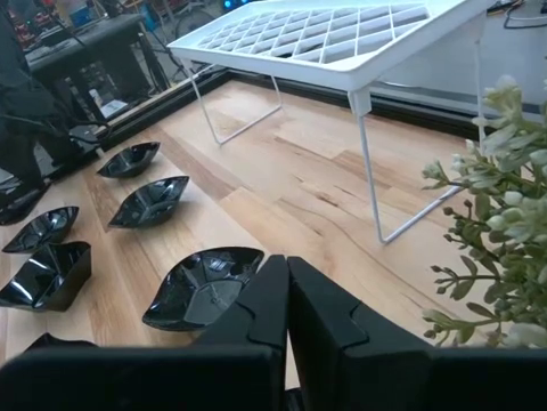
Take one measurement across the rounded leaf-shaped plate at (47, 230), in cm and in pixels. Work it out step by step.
Physical size ~ 10.1 cm
Edge pixels: (8, 243), (76, 219)
Size in the image = sqrt((76 - 8)**2 + (243 - 219)**2) = 72 px
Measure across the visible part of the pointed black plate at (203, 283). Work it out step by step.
Physical size ~ 8.4 cm
Edge pixels: (168, 331), (231, 247)
Size in the image = sqrt((231 - 168)**2 + (331 - 247)**2) = 105 px
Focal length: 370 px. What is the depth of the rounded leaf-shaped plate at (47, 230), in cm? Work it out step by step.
Distance = focal length * physical size / size in the image = 370 * 10.1 / 72 = 51.9 cm
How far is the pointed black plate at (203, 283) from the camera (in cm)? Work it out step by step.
Distance = focal length * physical size / size in the image = 370 * 8.4 / 105 = 29.6 cm
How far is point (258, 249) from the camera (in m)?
0.346
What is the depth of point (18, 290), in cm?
40.3
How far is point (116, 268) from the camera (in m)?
0.416
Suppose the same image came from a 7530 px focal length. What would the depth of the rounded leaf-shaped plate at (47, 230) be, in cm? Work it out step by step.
Distance = focal length * physical size / size in the image = 7530 * 10.1 / 72 = 1056.3 cm
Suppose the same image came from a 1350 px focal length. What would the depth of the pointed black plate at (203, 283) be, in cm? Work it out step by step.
Distance = focal length * physical size / size in the image = 1350 * 8.4 / 105 = 108.0 cm
